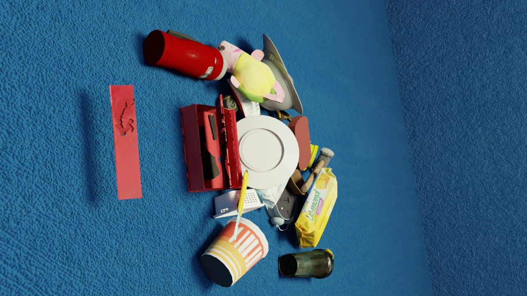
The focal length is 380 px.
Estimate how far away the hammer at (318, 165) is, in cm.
127.9
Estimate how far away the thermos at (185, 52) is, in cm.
90.1
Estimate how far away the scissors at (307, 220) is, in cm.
131.1
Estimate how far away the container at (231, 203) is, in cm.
96.3
